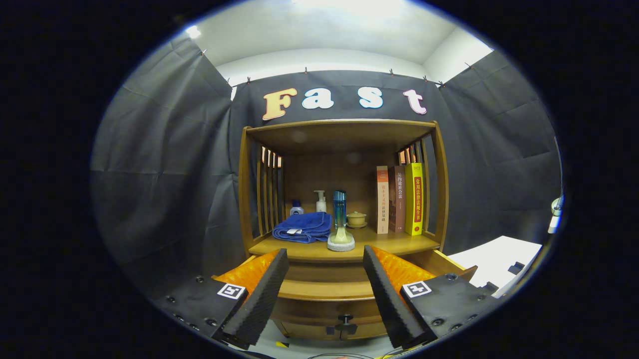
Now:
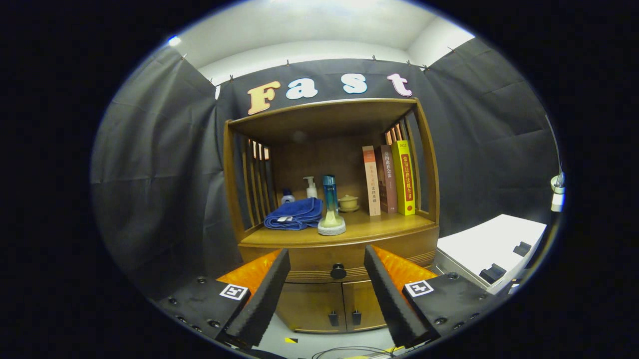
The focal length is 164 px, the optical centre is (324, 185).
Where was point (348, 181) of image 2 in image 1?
[358, 198]
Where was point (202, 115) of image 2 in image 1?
[216, 115]
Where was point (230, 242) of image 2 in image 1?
[234, 247]
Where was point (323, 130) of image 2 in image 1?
[339, 145]
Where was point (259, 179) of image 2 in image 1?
[270, 188]
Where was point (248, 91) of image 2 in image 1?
[265, 96]
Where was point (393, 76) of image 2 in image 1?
[409, 92]
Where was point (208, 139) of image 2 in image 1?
[221, 141]
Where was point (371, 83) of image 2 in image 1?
[387, 98]
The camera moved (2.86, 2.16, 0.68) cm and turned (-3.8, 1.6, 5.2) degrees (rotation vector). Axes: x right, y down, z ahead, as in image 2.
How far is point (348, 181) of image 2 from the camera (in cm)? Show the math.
Match in image 1: (358, 198)
Lens distortion: small
Without the rotation = (358, 198) rotated by (3.8, -1.6, -5.2) degrees = (354, 184)
Shift in x = 354 - 348 = 6 px, too small to triangulate
Estimated depth ≈ 73.9 cm
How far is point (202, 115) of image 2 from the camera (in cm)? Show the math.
Match in image 1: (216, 115)
Lens distortion: too large to triangulate
Estimated depth ≈ 97.0 cm
